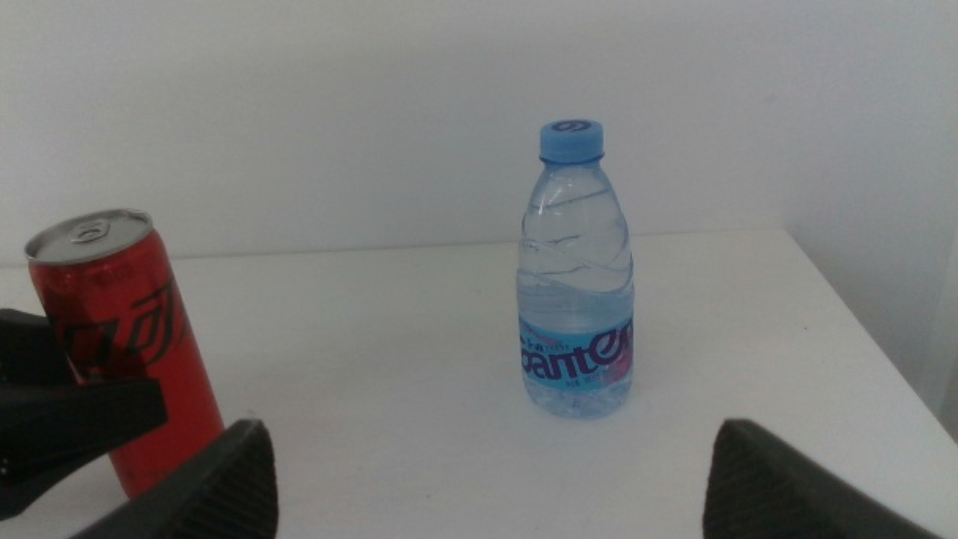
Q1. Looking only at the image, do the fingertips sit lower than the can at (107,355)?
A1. Yep.

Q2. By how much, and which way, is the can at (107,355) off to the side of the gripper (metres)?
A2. Taken left-right from the claw, the can at (107,355) is located 0.148 metres to the left.

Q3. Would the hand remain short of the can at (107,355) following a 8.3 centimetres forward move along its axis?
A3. Yep

